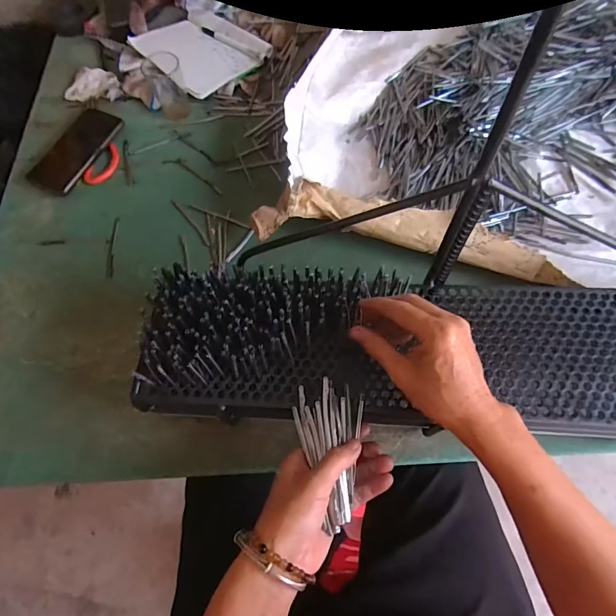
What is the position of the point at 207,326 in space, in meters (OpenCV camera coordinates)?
(-0.095, 0.017, 0.370)

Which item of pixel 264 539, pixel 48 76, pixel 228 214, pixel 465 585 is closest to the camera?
pixel 264 539

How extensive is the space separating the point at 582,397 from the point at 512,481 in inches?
5.68

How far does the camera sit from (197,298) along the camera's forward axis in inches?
15.11

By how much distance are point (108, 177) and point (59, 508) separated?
33.67 inches

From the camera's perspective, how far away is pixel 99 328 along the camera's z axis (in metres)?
0.515

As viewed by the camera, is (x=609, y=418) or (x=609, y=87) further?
(x=609, y=87)

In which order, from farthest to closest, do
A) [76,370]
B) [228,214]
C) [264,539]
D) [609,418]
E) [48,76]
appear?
[48,76], [228,214], [76,370], [609,418], [264,539]

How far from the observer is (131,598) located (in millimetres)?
904

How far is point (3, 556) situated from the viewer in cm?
95.7

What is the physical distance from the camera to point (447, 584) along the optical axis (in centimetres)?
39.5

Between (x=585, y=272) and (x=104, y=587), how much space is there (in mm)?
1164

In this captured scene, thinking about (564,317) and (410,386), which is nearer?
(410,386)

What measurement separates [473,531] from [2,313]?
0.642m

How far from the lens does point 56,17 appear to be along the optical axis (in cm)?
78.0

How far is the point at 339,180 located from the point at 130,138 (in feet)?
1.189

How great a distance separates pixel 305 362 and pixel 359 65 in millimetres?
524

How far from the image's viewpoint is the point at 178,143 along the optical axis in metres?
0.647

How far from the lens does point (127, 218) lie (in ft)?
1.929

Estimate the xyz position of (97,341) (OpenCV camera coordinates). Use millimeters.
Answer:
(-271, 43, 508)

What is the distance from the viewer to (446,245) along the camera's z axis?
0.367 m

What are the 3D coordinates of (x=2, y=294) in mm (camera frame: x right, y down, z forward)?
(-418, -19, 539)
